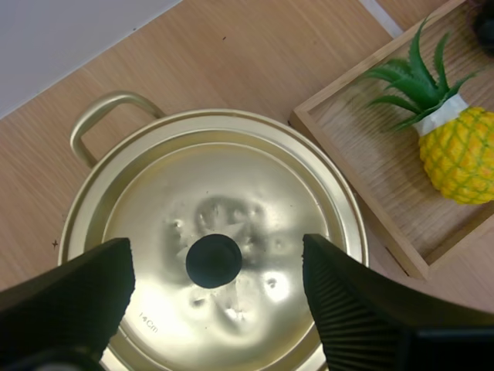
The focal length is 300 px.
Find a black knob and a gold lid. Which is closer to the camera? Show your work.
Black knob: pixel (214, 260), depth ~ 14.1 cm
Gold lid: pixel (255, 194), depth ~ 17.3 cm
Depths: 14.1 < 17.3
Closer to the camera: black knob
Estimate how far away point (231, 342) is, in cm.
16.1
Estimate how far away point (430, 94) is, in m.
0.20
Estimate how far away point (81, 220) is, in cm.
16.8
